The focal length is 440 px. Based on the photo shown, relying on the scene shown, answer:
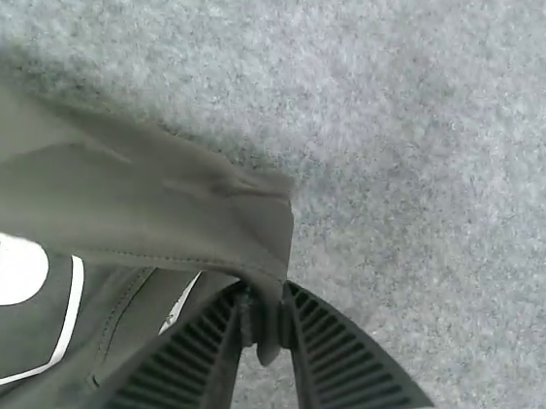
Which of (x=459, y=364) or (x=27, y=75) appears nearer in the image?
(x=27, y=75)

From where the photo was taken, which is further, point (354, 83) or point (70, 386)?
point (354, 83)

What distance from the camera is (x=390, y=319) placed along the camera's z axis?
27.2 cm

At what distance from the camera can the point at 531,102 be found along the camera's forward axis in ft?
0.96

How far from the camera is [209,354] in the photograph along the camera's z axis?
98mm

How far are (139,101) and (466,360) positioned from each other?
0.26 meters

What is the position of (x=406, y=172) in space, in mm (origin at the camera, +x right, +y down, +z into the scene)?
(84, -20, 270)

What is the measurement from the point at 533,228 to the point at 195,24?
0.845 ft

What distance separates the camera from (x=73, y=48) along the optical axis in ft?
0.72

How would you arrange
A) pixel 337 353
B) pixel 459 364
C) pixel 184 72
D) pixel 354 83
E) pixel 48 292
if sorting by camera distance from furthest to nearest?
1. pixel 459 364
2. pixel 354 83
3. pixel 184 72
4. pixel 48 292
5. pixel 337 353

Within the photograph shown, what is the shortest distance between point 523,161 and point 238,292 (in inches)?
10.01

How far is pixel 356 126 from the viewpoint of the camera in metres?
0.26

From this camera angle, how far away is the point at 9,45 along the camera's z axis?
212mm

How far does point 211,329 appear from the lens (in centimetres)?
10.5

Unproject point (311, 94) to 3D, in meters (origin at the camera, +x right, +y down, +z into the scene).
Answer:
(0.022, -0.063, 0.251)

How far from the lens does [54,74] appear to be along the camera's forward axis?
0.717 ft

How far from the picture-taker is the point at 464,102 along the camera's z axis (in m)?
0.28

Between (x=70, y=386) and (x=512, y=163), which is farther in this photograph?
(x=512, y=163)

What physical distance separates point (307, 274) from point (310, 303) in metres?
0.14

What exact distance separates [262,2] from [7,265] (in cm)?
18.1

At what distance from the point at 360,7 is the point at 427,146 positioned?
3.67 inches

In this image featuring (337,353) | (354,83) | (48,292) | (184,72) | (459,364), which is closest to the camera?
(337,353)

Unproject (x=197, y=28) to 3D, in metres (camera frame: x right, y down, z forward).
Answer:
(-0.039, -0.092, 0.234)
